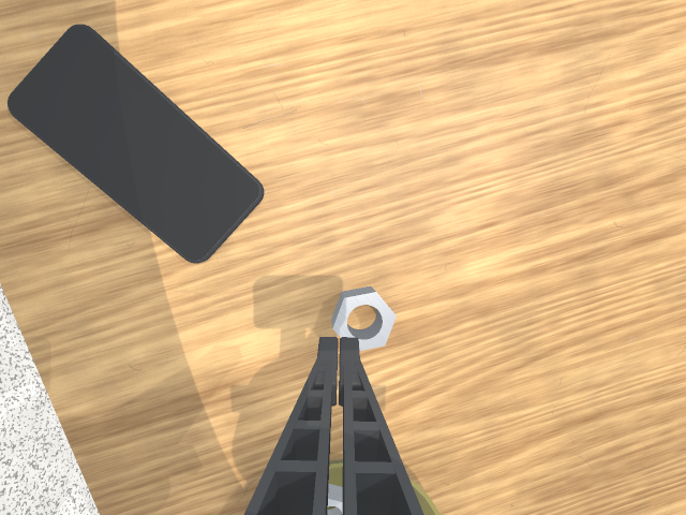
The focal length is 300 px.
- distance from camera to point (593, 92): 22.3 cm.
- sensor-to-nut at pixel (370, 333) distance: 21.3 cm.
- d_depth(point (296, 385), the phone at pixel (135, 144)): 3.5 cm.
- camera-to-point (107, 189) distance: 19.1 cm.
